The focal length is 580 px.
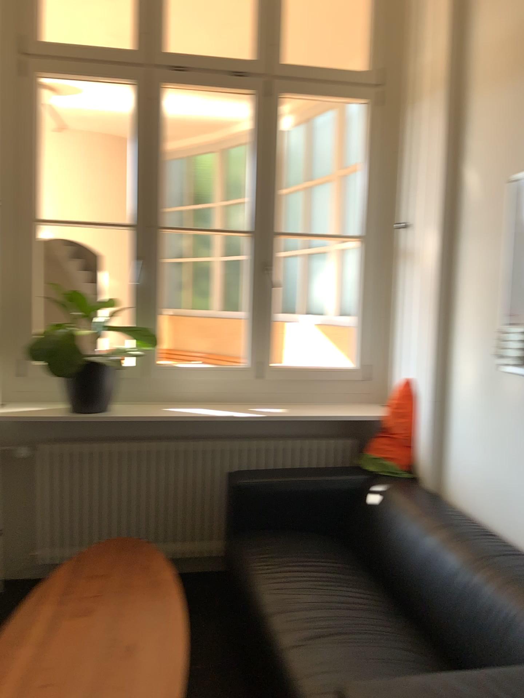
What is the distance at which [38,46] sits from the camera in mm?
2875

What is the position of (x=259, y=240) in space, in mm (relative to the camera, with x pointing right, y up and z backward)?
(-20, 568, -3086)

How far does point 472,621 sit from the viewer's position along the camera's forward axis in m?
1.73

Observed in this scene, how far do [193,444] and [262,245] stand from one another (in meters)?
1.11

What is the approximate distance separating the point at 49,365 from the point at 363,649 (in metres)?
1.77

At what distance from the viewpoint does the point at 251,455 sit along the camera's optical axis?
305 cm

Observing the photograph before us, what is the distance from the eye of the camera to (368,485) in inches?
106

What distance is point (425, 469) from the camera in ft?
8.88

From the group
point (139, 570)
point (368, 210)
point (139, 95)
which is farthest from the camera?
point (368, 210)

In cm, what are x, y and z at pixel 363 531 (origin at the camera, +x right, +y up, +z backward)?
(44, -81, -254)

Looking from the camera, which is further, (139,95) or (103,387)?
(139,95)

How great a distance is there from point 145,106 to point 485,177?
68.6 inches

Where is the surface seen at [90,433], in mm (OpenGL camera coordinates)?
(-871, -436, -2926)

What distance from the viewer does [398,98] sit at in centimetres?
315

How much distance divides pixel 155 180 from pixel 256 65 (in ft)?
2.64

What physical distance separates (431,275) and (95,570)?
1.90m

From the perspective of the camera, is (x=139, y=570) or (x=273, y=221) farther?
(x=273, y=221)

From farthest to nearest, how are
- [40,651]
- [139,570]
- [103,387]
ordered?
[103,387], [139,570], [40,651]

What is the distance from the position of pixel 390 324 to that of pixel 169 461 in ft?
4.58

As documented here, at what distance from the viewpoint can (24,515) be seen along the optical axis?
2.82 metres

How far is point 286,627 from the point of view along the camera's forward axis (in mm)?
1814

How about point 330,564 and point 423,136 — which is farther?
point 423,136

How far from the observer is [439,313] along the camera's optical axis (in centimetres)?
262
